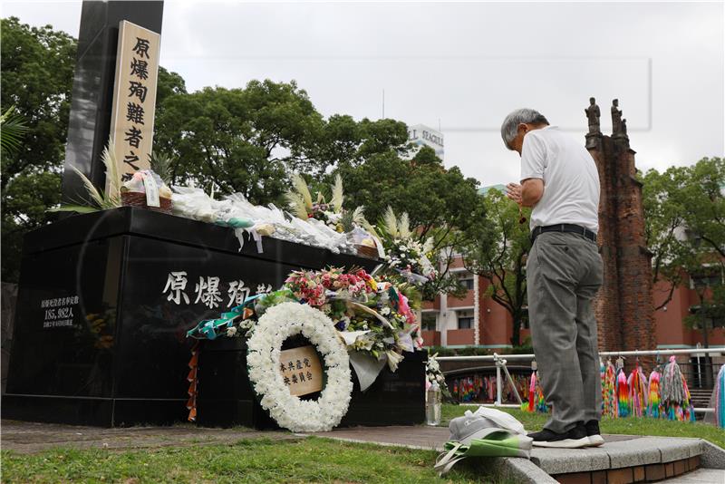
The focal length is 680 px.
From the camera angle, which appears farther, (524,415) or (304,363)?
(524,415)

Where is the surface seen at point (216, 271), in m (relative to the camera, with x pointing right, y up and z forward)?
(-1.33, -0.27, 6.18)

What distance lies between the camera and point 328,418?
5121mm

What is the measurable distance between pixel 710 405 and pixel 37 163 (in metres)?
17.4

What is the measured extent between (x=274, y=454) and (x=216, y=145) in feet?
62.2

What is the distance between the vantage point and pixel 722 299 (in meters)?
32.2

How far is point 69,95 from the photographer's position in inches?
780

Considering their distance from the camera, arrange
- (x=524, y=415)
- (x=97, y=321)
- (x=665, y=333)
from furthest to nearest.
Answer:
(x=665, y=333)
(x=524, y=415)
(x=97, y=321)

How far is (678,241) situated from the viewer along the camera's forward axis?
33.4 m

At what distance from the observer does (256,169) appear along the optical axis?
21219 mm

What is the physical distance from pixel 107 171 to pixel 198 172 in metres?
15.0

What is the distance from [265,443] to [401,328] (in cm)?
240

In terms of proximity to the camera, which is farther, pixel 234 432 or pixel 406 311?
pixel 406 311

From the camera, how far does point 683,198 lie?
32.2 metres

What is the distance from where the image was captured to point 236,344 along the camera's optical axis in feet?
17.2

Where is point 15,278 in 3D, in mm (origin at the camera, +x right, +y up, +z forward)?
(-9267, -981, 18203)

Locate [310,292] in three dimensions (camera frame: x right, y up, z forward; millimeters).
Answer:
(-424, -409, 5543)

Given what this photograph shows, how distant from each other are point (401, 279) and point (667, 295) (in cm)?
3553

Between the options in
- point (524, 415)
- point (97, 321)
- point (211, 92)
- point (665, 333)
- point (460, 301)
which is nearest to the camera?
point (97, 321)

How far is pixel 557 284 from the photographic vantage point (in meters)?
3.57

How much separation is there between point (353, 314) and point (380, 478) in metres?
2.98

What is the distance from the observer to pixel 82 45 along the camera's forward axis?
8.28m

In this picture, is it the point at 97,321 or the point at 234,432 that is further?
the point at 97,321
